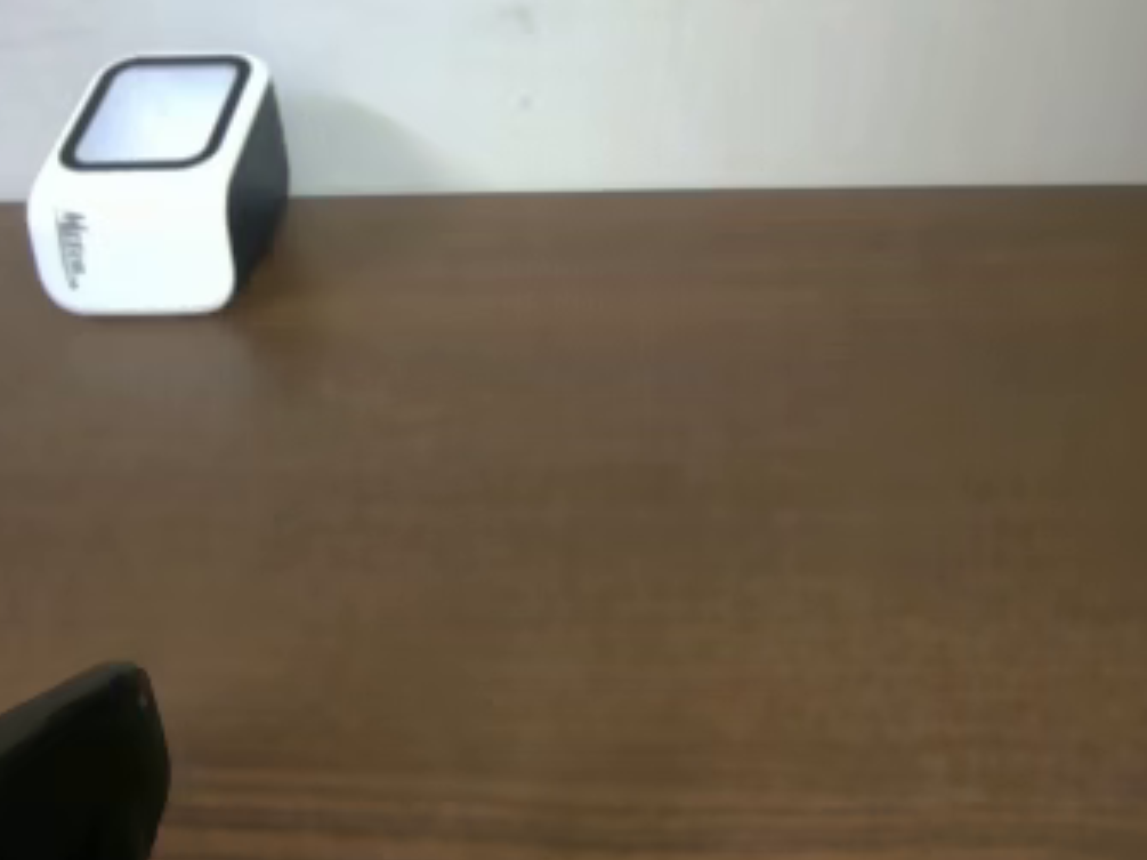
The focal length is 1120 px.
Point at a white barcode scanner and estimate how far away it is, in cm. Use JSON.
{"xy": [159, 183], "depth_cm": 49.1}
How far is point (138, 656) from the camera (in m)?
0.329
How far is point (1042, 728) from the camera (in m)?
0.301
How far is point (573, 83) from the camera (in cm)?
60.5
